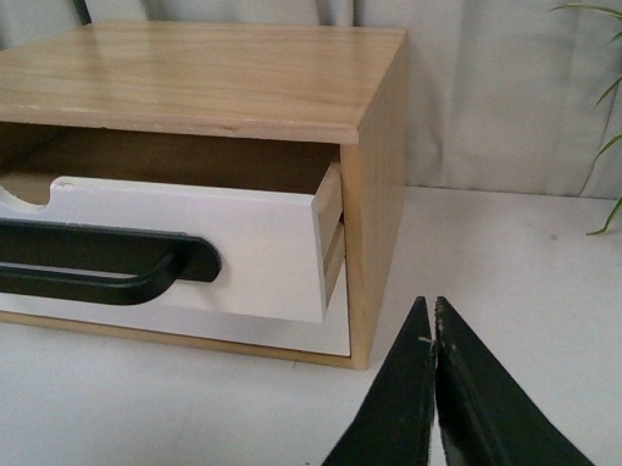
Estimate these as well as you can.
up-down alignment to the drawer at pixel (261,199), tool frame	Down by 49 millimeters
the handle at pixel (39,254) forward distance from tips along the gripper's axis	137 millimeters
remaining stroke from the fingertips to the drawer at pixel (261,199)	128 millimeters
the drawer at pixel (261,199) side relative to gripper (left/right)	Left
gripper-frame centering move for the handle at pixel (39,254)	Left by 196 millimeters and down by 90 millimeters
